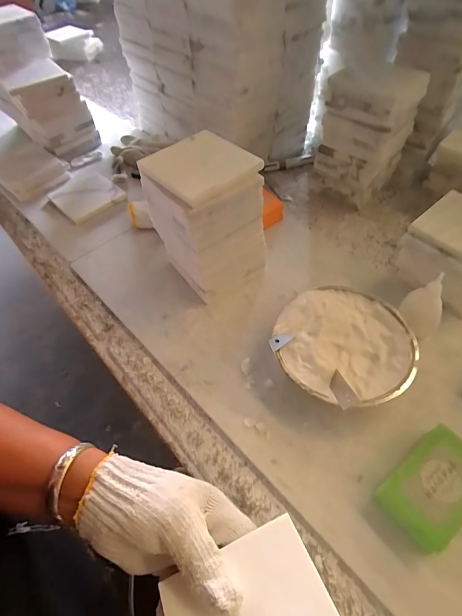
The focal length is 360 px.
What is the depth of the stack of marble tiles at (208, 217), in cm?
45.2
